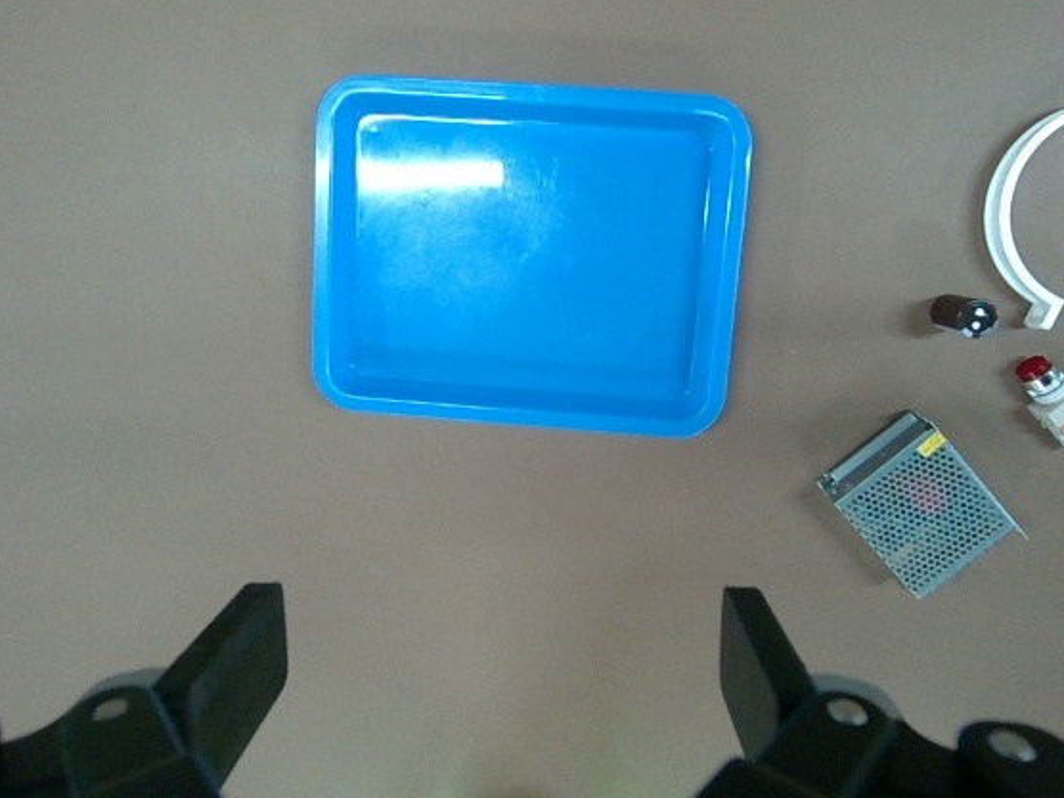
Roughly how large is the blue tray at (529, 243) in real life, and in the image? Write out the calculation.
Real size ~ 33.3 cm
Edges: (316, 237), (738, 269)
Size in pixels = sqrt((738 - 316)**2 + (269 - 237)**2) = 423 px
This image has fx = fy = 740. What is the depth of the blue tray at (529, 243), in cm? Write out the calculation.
Distance = focal length * real size / size in pixels = 740 * 33.3 / 423 = 58.3 cm
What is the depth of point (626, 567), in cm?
64.6
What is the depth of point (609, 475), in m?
0.634
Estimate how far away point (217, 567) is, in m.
0.666
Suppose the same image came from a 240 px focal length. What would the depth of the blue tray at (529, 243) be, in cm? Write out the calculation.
Distance = focal length * real size / size in pixels = 240 * 33.3 / 423 = 18.9 cm
